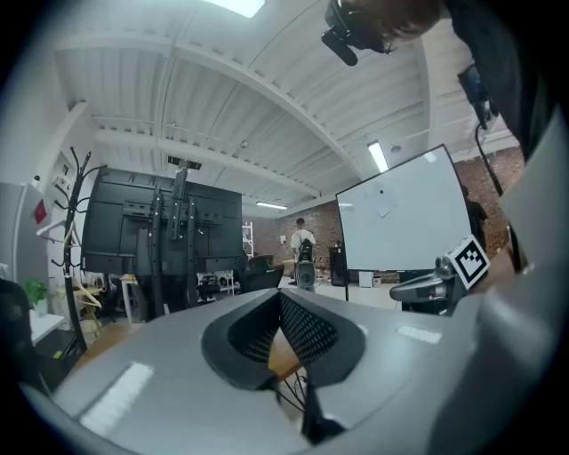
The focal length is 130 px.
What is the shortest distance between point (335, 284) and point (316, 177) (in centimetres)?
270.1

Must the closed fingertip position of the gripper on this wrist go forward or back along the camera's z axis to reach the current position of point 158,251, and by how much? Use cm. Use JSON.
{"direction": "forward", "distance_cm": 43.1}

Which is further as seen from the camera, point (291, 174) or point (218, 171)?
point (291, 174)

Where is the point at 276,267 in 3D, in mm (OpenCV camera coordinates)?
(-45, 364, 1125)

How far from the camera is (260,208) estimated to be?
434.9cm

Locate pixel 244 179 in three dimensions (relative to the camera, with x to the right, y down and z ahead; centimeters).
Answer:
(-85.5, -108.6, 300.1)

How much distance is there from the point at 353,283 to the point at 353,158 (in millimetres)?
2832

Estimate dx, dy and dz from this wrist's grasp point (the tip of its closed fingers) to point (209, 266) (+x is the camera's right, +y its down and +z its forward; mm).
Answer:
(-478, 216, 684)

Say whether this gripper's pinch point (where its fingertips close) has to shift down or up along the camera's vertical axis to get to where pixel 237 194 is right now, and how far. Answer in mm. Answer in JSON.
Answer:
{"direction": "up", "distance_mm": 320}

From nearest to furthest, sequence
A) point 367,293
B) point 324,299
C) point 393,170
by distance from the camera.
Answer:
point 324,299
point 393,170
point 367,293

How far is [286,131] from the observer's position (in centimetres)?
176.2

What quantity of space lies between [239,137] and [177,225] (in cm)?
177.3

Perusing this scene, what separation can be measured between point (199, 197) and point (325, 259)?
3.403 m

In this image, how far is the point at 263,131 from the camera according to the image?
68.43 inches

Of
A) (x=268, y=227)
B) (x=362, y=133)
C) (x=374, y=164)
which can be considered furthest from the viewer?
(x=268, y=227)

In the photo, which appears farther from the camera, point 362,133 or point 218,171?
point 218,171

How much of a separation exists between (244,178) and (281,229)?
229.6 centimetres

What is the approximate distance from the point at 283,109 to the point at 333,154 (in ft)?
4.388

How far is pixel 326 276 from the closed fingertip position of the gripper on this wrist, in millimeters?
3754

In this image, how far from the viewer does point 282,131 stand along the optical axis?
1781 mm

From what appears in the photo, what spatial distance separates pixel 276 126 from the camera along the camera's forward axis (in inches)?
65.87

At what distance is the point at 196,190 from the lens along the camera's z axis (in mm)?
852

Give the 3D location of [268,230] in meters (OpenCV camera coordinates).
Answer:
(-0.458, 0.207, 4.924)

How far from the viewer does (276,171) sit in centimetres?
281.6

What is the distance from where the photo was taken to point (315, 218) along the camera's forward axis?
3.930m

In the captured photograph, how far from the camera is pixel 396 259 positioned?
84.9 cm

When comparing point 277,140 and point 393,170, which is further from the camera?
point 277,140
